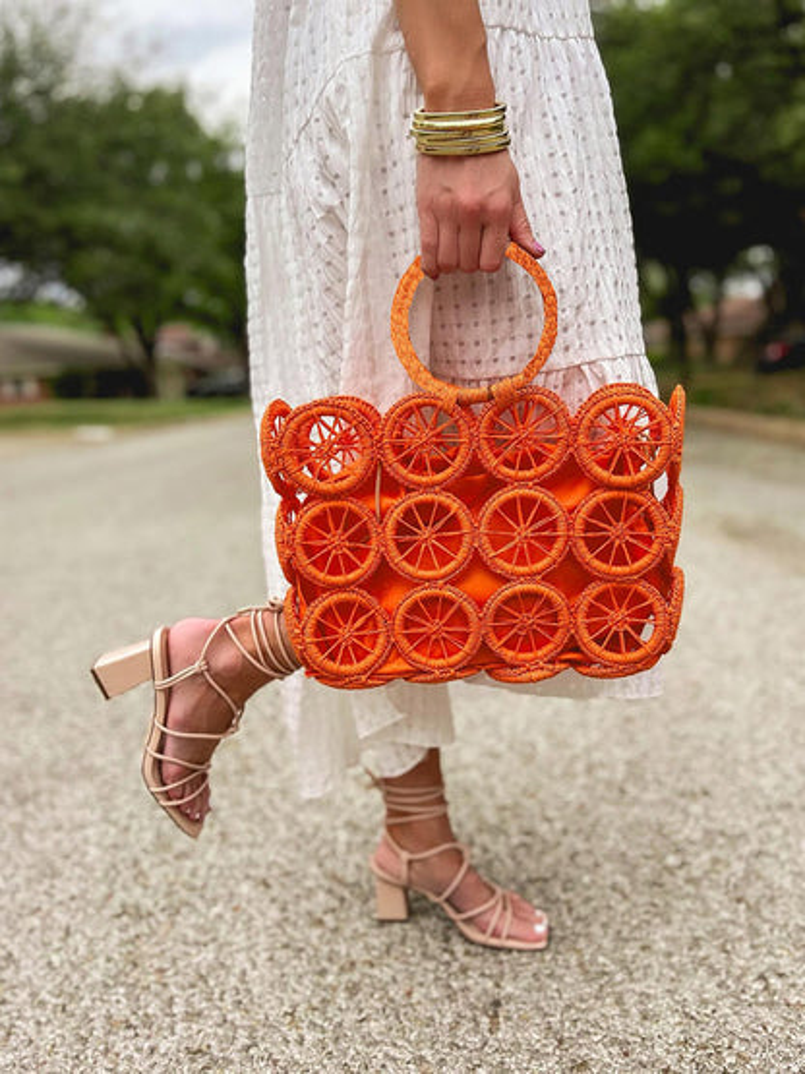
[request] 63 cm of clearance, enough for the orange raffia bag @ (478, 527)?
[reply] yes
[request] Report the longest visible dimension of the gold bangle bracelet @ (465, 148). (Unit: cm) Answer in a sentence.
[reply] The longest visible dimension of the gold bangle bracelet @ (465, 148) is 6.6 cm.
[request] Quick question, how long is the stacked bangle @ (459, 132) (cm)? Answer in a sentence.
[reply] The estimate for the length of the stacked bangle @ (459, 132) is 7.1 cm.
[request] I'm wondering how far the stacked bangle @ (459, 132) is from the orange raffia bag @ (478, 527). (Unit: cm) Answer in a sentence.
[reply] A straight line from the orange raffia bag @ (478, 527) to the stacked bangle @ (459, 132) would be 28.5 cm long.
